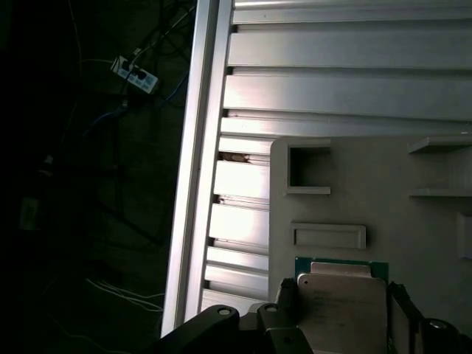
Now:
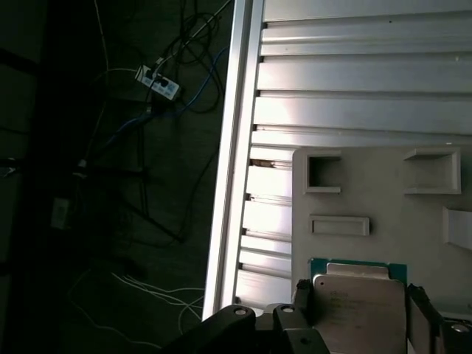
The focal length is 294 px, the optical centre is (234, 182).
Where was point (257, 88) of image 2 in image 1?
[228, 64]
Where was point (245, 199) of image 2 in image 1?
[212, 201]
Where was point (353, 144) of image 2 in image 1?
[346, 133]
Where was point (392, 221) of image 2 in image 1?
[394, 230]
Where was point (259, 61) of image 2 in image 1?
[231, 32]
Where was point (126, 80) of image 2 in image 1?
[101, 72]
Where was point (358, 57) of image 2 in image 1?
[353, 25]
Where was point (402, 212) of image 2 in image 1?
[406, 218]
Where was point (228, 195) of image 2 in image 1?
[193, 196]
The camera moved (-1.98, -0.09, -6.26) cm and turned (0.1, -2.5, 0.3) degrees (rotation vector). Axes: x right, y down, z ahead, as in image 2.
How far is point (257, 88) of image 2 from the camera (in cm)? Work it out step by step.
Same point in image 1: (228, 64)
Lens distortion: small
With the camera's turn undone = (228, 64) rotated by (-0.1, 2.5, -0.3) degrees = (240, 65)
Disparity in y = 65 - 88 = -23 px
Pixels from centre = 65 - 182 = -117 px
Depth = (focal length · move down - pixels from centre · move ahead) / disparity = (294 · (-0.09) - (-117) · (-6.26)) / (-23) = (-26.46 - 732.42) / (-23) = -758.88 / (-23) = 33.0 cm
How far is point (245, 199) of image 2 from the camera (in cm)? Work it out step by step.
Same point in image 1: (212, 201)
Lens distortion: small
With the camera's turn undone = (212, 201) rotated by (-0.1, 2.5, -0.3) degrees = (225, 202)
Disparity in x = 225 - 245 = -20 px
Pixels from centre = 225 - 234 = -9 px
Depth = (focal length · move right - pixels from centre · move ahead) / disparity = (294 · (-1.98) - (-9) · (-6.26)) / (-20) = (-582.12 - 56.34) / (-20) = -638.46 / (-20) = 31.9 cm
